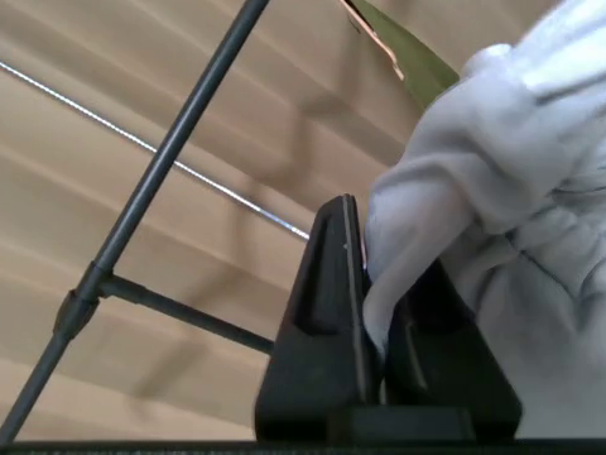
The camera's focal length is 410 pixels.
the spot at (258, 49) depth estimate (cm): 68
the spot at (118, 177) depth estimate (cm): 66
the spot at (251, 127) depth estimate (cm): 71
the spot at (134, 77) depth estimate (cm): 64
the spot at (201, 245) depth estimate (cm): 74
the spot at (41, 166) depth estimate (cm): 63
